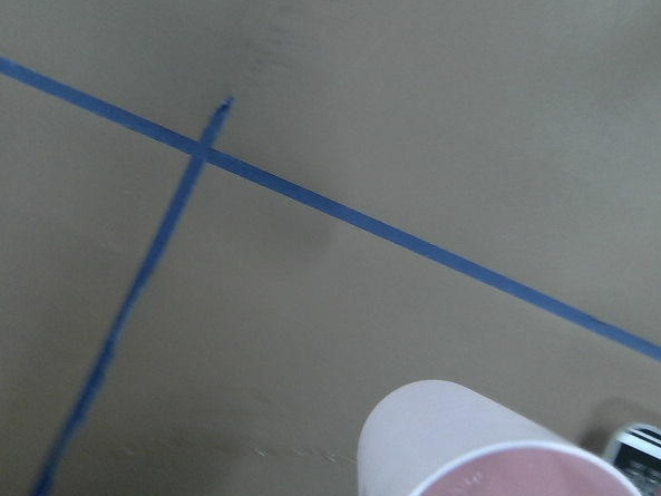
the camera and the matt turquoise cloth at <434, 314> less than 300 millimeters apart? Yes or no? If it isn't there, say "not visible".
not visible

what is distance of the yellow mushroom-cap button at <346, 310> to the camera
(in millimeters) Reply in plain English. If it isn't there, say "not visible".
not visible

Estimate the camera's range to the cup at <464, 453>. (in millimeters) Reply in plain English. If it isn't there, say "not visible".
The camera is separated from the cup at <464, 453> by 153 millimeters.

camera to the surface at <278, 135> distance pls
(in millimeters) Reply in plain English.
Seen from the camera, the surface at <278, 135> lies at a depth of 346 millimeters.

